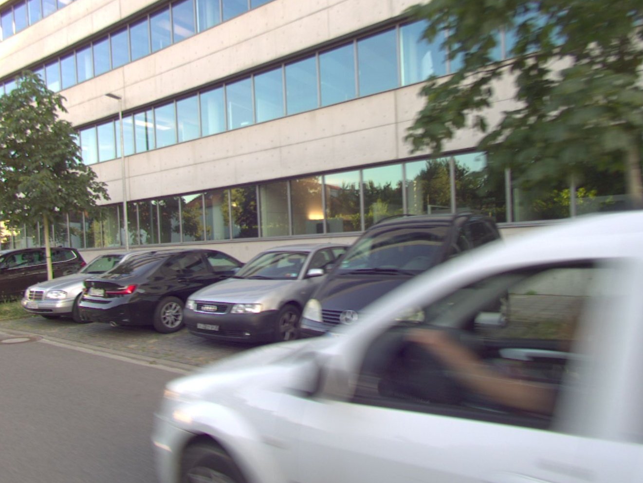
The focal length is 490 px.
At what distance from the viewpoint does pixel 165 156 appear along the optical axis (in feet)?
56.7

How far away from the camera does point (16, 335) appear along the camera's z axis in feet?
28.6

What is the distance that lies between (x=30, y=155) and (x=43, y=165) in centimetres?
46

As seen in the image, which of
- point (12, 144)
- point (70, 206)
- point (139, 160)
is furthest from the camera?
point (139, 160)

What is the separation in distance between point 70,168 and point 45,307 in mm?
4720

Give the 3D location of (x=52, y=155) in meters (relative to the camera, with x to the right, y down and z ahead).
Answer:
(-6.86, -2.09, 11.43)

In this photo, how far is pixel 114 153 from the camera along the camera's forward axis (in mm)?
19303

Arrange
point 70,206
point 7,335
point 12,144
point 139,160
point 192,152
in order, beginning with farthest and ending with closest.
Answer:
point 139,160 > point 192,152 > point 70,206 > point 12,144 > point 7,335

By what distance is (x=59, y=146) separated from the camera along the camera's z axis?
11.9m

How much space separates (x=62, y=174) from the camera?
12639mm

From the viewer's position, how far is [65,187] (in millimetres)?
11806

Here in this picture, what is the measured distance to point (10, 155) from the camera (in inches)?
472

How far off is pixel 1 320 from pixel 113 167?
9.81 m

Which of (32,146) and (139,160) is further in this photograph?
(139,160)

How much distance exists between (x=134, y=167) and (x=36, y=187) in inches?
307

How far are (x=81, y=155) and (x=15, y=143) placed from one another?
1.60 meters

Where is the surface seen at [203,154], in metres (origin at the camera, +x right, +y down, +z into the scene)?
(-4.29, -2.90, 16.31)

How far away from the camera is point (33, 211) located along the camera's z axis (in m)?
12.9

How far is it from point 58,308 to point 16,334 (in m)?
0.90

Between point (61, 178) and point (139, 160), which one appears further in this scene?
point (139, 160)

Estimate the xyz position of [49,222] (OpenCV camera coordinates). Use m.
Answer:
(-6.97, -0.48, 11.46)

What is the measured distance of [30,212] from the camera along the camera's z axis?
11782 mm
